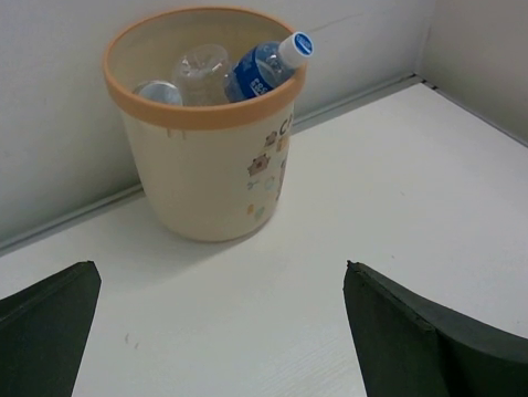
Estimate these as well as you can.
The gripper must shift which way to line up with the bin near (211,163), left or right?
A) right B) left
B

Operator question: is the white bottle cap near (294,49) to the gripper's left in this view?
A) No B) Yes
A

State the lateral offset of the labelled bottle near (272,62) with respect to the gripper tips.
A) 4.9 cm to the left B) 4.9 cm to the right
B

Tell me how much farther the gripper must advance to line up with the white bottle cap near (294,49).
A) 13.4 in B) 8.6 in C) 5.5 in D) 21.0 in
A

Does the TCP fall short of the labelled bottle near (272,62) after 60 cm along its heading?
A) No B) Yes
A

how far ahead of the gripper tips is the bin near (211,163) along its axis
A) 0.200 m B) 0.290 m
B

